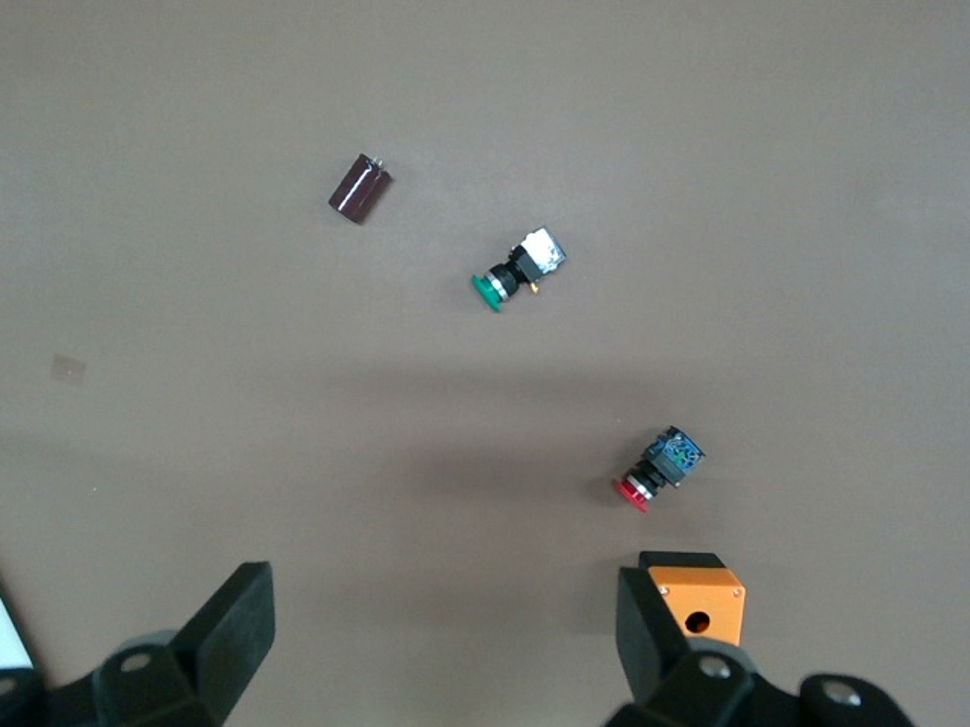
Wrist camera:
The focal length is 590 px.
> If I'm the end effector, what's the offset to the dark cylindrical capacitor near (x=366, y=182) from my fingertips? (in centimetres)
8.9 cm to the left, 17.4 cm up, 34.9 cm forward.
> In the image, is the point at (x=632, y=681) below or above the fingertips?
Below.
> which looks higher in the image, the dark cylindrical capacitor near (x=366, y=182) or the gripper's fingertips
The dark cylindrical capacitor near (x=366, y=182).
